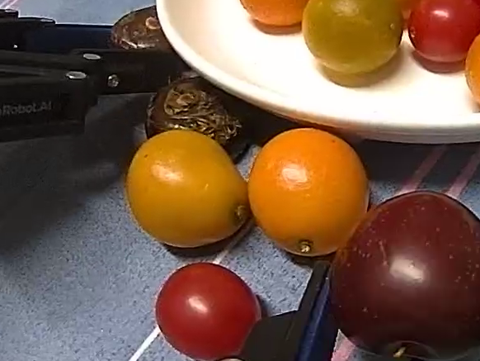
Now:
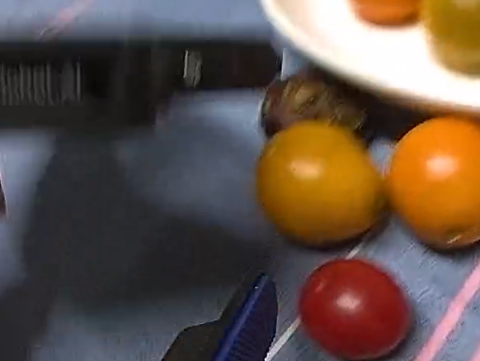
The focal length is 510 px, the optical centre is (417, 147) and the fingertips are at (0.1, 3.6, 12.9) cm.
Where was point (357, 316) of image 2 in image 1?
[206, 319]
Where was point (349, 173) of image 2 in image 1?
[209, 181]
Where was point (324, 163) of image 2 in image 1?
[186, 170]
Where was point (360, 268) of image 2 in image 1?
[213, 273]
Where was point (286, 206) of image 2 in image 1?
[147, 210]
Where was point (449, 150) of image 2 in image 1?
[303, 162]
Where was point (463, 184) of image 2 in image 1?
[315, 195]
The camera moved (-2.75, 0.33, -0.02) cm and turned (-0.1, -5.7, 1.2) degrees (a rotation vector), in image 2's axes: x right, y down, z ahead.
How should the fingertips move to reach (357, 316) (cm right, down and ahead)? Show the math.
Match in image 1: (206, 319)
Lens distortion: too large to triangulate
Depth by eye ≈ 12.6 cm
Right of the camera ≈ -1.6 cm
Down from the camera ≈ 4.3 cm
From the fingertips = (right, down, depth) − fingertips = (-1.6, 4.3, 12.6) − (0.1, 3.6, 12.9) = (-1.7, 0.7, -0.3) cm
Would closing now pinch that exact spot? yes
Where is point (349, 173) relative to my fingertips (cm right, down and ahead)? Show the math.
Match in image 1: (209, 181)
Lens distortion: too large to triangulate
Depth by eye ≈ 14.5 cm
Right of the camera = (x − centre x) × depth ÷ focal length = (349 − 417) × 14.5 ÷ 510 = -1.9 cm
Down from the camera = (y − centre y) × depth ÷ focal length = (173 − 147) × 14.5 ÷ 510 = 0.7 cm
From the fingertips = (right, down, depth) − fingertips = (-1.9, 0.7, 14.5) − (0.1, 3.6, 12.9) = (-2.0, -2.9, 1.6) cm
Would closing now pinch that exact spot? no
